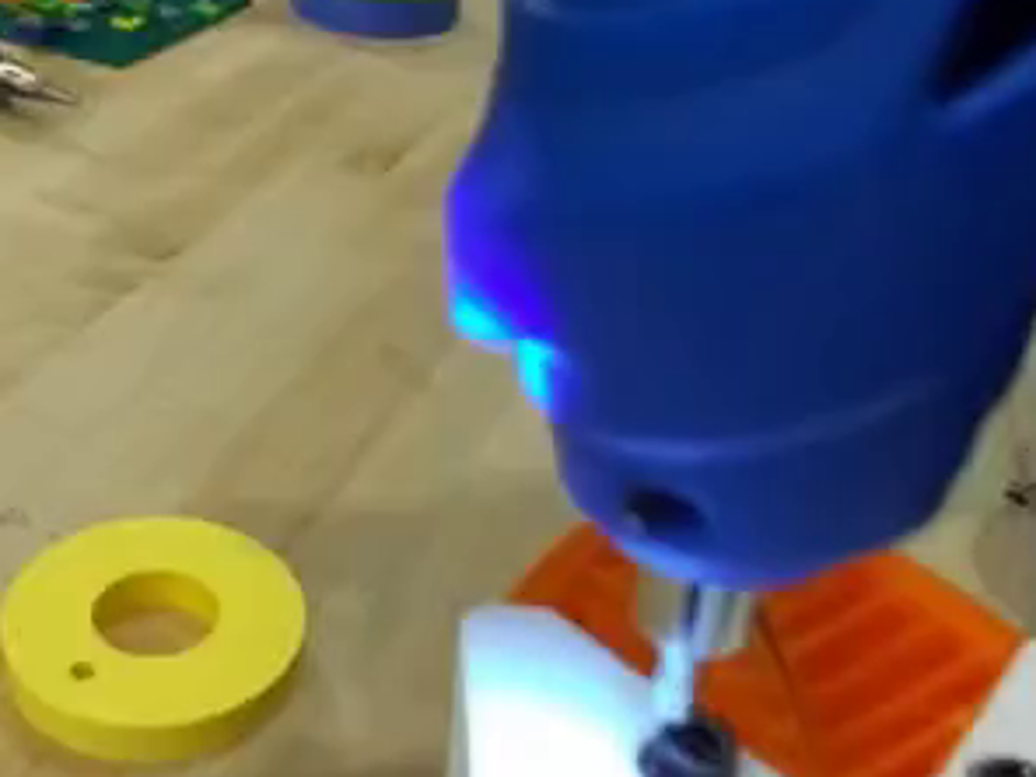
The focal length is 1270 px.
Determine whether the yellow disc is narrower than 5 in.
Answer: yes
